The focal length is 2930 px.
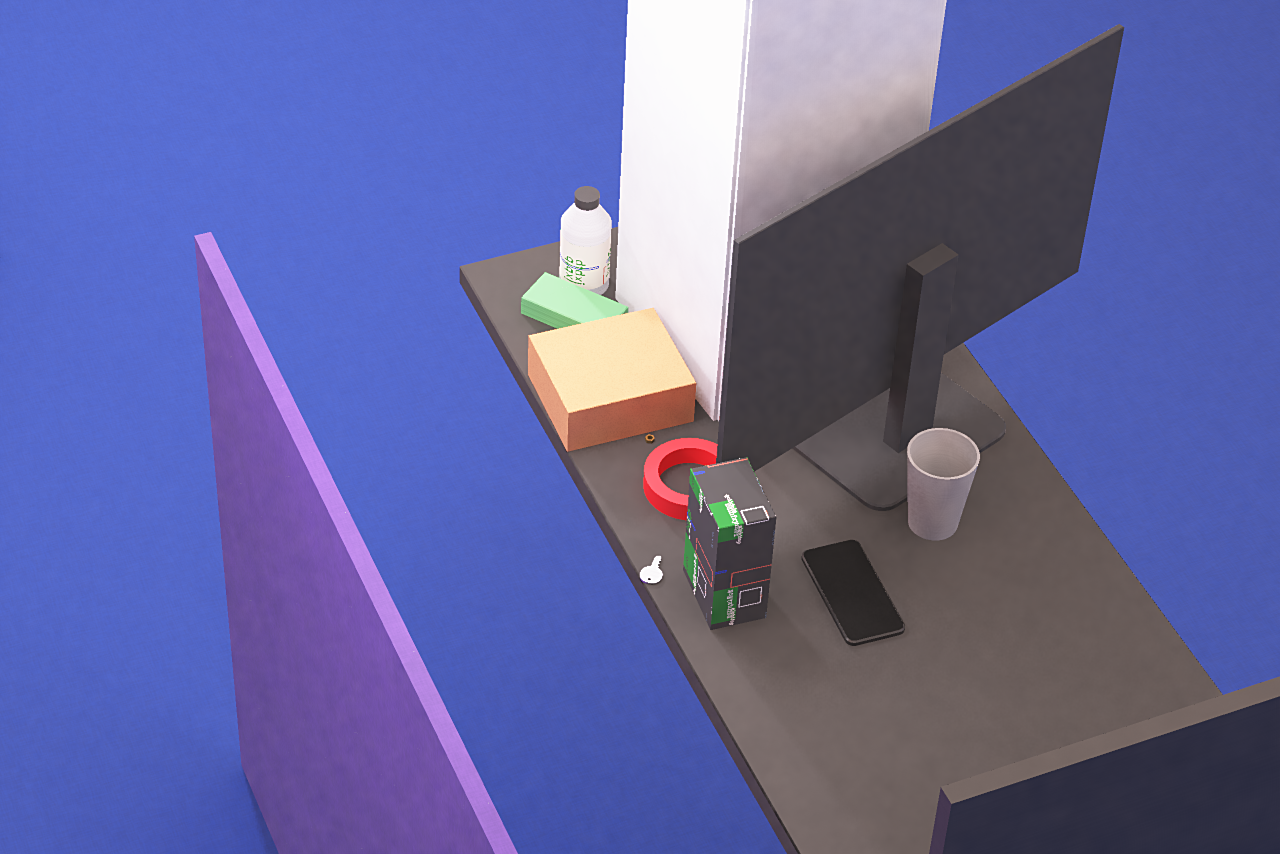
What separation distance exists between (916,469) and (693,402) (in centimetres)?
30.4

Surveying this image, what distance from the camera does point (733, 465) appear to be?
311.0 cm

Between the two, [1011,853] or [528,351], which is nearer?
[1011,853]

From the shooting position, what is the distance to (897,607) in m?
3.19

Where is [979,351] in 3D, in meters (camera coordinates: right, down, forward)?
(0.546, -0.122, 4.712)

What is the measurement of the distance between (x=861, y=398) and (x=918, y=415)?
3.60 inches

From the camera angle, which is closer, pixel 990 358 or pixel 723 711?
pixel 723 711

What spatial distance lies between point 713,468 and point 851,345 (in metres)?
0.22

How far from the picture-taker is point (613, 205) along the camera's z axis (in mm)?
4938

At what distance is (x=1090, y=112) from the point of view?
3.26 metres

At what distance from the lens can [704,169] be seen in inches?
125.55

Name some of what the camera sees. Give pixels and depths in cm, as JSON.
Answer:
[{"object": "box", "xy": [729, 543], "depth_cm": 306.4}, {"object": "cup", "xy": [939, 481], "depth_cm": 318.2}]

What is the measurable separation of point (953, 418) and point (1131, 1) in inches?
88.03

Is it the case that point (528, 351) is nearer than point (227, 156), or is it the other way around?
point (528, 351)

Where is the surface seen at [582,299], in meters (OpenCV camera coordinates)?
(-0.068, -0.152, 3.487)

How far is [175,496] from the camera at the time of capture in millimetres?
4411

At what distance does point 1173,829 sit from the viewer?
268.9 centimetres

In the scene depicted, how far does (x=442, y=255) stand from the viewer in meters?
4.83
